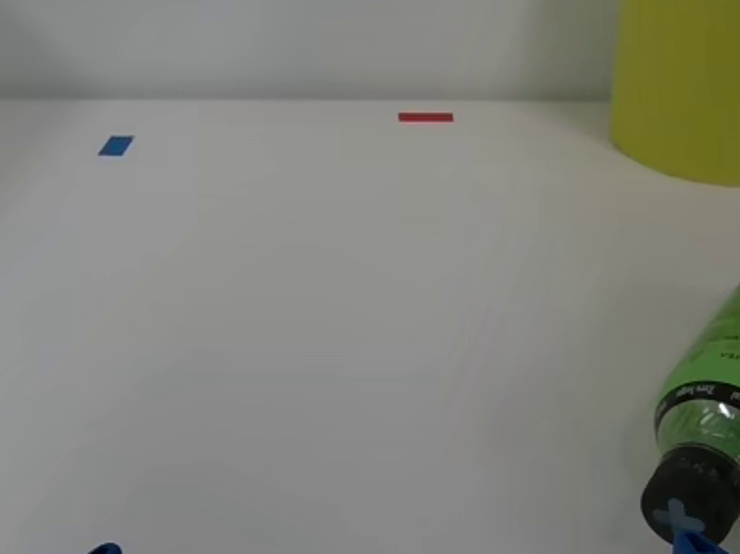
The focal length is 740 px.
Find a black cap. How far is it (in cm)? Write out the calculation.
Position in the image: (707, 489)
Edge pixels: (666, 540), (722, 453)
Apparent size = √((722 - 666)² + (540 - 453)²) = 103 px
Actual size ≈ 3.6 cm
Depth = focal length · actual size / apparent size = 740 · 3.6 / 103 = 25.9 cm
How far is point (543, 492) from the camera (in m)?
0.30
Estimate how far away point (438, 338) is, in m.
0.38
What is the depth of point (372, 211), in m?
0.49
